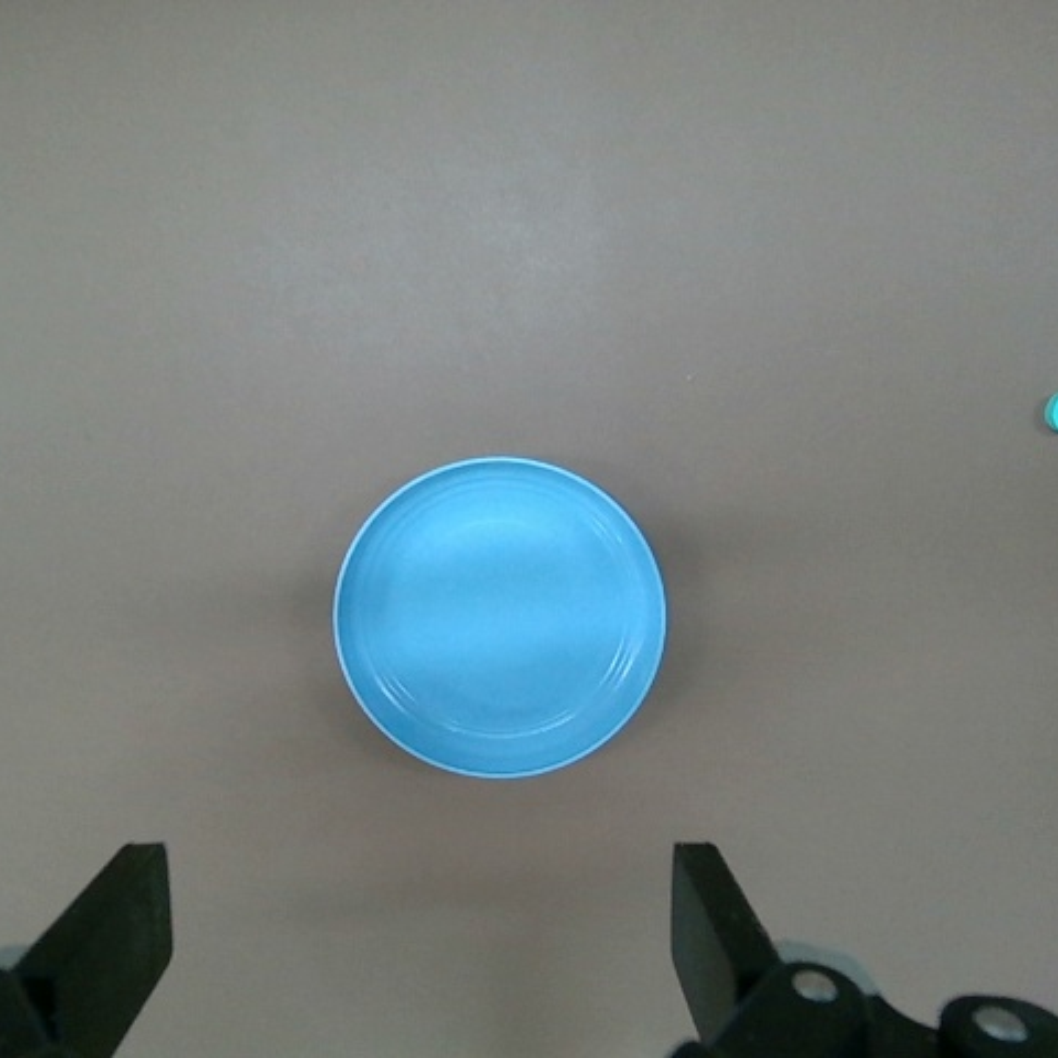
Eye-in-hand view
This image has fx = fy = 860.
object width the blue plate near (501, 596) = 19.7 cm.
